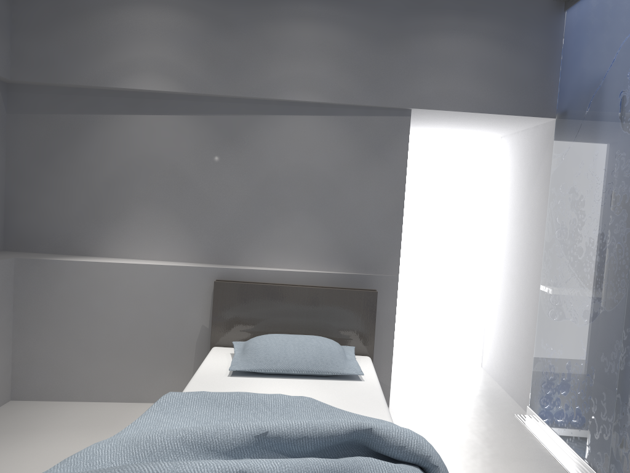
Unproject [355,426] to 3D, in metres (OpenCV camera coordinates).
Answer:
(0.14, 0.67, 1.92)

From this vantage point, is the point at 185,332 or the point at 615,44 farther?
the point at 185,332

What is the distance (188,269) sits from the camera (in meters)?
3.48

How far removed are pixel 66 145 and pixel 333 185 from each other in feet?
5.81

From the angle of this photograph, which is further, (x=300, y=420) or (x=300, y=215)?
(x=300, y=215)

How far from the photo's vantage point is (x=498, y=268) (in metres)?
4.51

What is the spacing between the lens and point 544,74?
11.6 ft

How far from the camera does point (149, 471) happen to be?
5.06ft

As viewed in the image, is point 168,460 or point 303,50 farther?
point 303,50

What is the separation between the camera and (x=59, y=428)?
3.08 meters

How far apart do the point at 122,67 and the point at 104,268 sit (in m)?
1.27

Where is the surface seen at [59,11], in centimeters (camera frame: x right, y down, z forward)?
(-160, -141, 342)

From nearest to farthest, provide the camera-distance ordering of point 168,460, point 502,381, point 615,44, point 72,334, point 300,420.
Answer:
point 168,460
point 300,420
point 615,44
point 72,334
point 502,381

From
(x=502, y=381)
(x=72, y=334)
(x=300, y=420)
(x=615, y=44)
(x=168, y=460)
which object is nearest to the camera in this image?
(x=168, y=460)

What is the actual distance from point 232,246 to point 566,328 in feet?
6.98

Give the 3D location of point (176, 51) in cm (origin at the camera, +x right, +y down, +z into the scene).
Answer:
(-88, -117, 346)

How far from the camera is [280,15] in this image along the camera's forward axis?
3.46 metres

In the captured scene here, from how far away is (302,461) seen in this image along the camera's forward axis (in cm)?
172

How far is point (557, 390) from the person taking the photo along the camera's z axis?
10.8 ft

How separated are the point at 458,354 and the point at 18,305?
372cm

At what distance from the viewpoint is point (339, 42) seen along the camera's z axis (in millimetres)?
3489

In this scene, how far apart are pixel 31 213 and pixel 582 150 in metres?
3.47

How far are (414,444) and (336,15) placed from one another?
266 centimetres
